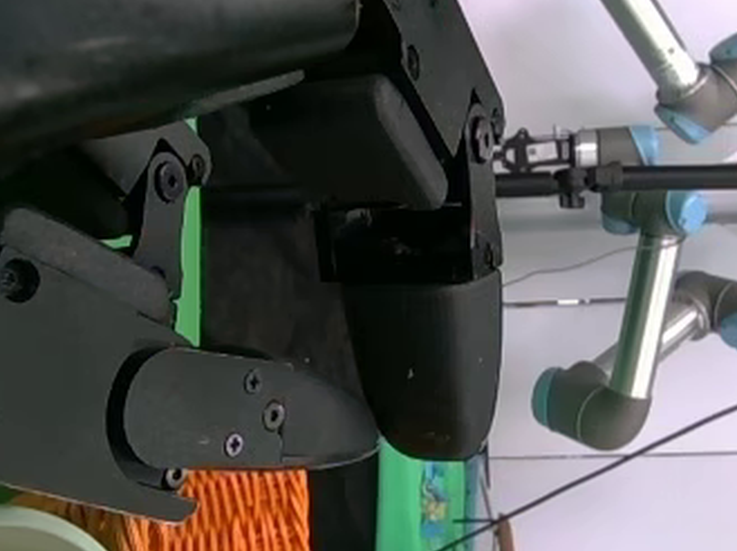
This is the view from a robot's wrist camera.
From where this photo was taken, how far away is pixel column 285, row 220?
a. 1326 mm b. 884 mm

b

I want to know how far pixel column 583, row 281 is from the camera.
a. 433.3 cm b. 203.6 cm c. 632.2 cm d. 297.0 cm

b

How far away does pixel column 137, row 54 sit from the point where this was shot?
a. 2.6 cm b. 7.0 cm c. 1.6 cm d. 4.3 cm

b

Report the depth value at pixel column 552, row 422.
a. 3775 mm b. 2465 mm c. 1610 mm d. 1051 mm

c

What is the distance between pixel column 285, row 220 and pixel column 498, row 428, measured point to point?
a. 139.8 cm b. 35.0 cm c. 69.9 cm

a

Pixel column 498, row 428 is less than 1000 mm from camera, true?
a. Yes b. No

b

